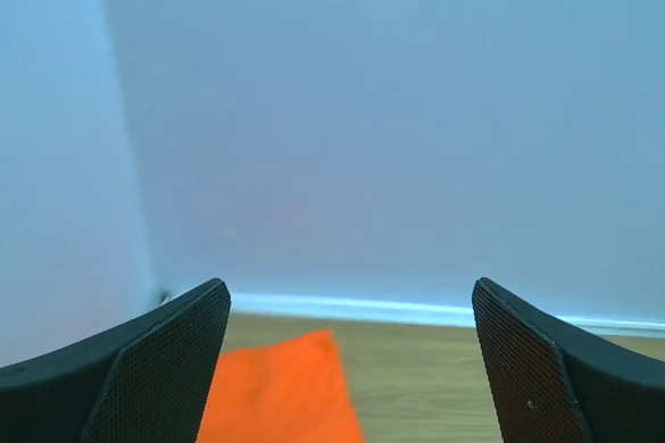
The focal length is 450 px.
the cloth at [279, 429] lateral position vs fingertips - Left by 9.9 cm
axial distance tip to the cloth - 7.0 cm
